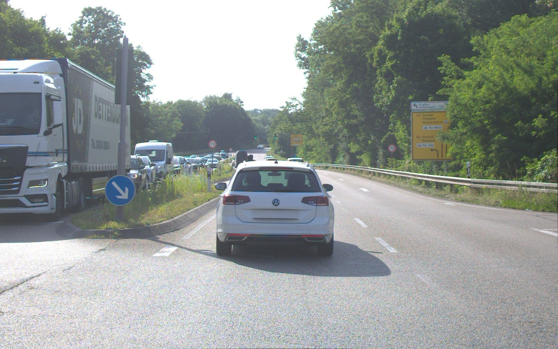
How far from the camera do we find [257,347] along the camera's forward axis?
801 cm

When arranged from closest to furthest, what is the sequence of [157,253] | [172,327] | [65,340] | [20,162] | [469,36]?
[65,340]
[172,327]
[157,253]
[20,162]
[469,36]

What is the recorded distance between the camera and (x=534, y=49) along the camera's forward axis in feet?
166

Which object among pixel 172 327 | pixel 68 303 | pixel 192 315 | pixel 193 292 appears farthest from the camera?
pixel 193 292

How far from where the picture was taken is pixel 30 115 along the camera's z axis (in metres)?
24.7

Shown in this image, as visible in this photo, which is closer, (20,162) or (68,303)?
(68,303)

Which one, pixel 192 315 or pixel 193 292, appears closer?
pixel 192 315

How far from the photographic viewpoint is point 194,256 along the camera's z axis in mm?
14850

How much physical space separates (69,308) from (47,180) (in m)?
13.1

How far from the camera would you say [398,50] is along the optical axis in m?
73.2

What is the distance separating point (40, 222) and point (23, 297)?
12.4 metres

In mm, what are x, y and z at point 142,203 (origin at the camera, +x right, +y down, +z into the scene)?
(-3096, 749, 22970)

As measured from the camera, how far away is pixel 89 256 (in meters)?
14.7

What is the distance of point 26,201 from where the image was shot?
2275cm

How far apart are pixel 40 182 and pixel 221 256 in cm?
922

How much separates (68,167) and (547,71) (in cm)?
2689

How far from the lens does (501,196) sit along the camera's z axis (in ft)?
114

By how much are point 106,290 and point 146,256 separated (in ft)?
11.5

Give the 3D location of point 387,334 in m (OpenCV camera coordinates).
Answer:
(0.95, 1.40, 8.59)

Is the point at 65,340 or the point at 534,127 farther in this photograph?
the point at 534,127

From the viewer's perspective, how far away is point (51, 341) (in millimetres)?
8104

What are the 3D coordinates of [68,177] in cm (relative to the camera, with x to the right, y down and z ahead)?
(-511, 16, 2440)

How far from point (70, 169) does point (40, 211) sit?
5.85 ft
